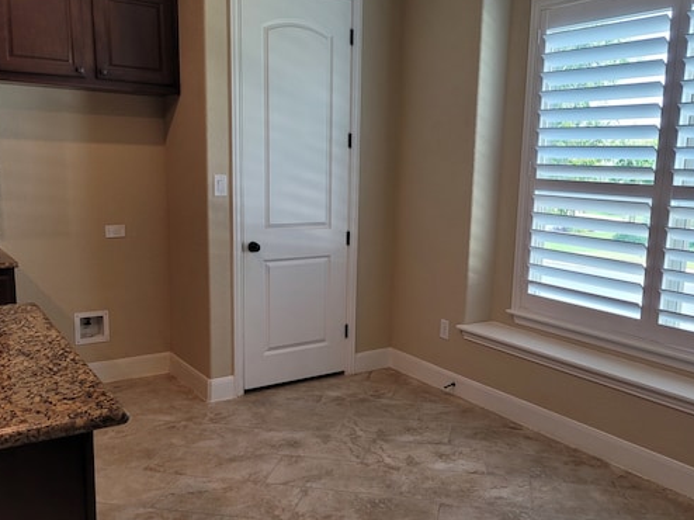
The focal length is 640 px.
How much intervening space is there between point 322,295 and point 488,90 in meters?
1.69

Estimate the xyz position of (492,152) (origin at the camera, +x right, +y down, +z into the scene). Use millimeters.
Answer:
(892, -658, 3887)

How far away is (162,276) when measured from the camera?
4404mm

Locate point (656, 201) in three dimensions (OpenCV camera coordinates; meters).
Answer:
(1.50, -0.28, 3.04)

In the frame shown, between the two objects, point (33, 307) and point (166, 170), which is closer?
point (33, 307)

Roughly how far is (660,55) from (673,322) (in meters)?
1.28

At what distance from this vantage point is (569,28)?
3426 millimetres

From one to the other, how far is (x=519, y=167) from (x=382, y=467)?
192 cm

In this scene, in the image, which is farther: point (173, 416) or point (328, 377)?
point (328, 377)

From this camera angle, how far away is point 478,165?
3852 millimetres

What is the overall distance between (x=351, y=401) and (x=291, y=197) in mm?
1338

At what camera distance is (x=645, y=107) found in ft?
10.0

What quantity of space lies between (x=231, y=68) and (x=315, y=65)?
0.57m

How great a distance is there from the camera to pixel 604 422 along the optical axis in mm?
3177

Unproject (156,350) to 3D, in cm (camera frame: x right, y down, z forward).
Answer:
(-131, 63, 444)

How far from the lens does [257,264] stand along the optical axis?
400cm

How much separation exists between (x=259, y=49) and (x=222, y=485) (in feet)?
8.01

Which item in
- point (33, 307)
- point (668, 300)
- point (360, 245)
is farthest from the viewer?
point (360, 245)

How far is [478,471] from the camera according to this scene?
306cm

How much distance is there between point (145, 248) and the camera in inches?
170

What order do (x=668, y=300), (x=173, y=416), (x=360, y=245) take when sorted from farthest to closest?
1. (x=360, y=245)
2. (x=173, y=416)
3. (x=668, y=300)

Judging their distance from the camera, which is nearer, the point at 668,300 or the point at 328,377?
the point at 668,300

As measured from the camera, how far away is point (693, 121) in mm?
2872
